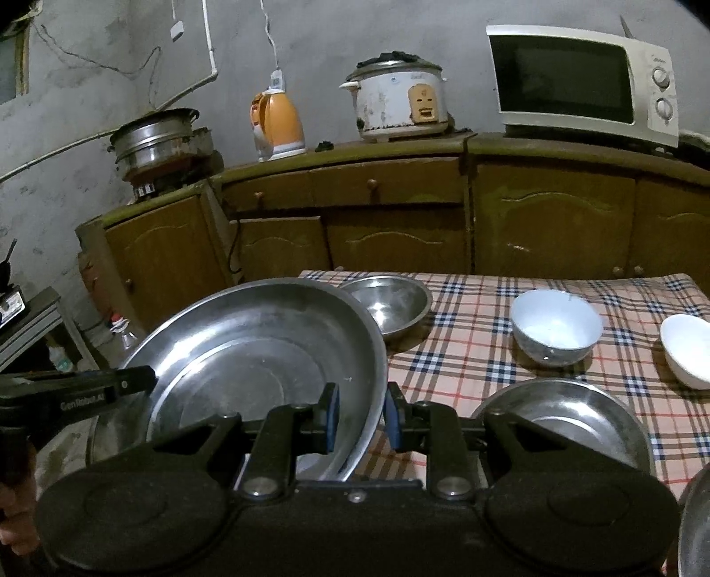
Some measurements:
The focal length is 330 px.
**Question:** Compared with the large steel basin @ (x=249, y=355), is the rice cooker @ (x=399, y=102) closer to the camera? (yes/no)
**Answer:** no

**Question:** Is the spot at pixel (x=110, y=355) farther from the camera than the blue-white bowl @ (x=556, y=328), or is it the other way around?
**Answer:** spot at pixel (x=110, y=355)

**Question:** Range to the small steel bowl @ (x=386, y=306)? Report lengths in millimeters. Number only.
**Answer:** 542

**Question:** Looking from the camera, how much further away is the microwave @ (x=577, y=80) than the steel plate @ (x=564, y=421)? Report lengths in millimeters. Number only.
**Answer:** 152

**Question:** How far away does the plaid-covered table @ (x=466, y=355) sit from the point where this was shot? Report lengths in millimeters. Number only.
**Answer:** 434

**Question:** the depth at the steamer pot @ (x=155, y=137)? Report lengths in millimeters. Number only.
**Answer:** 822

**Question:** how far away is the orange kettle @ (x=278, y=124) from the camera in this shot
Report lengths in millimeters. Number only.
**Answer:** 874

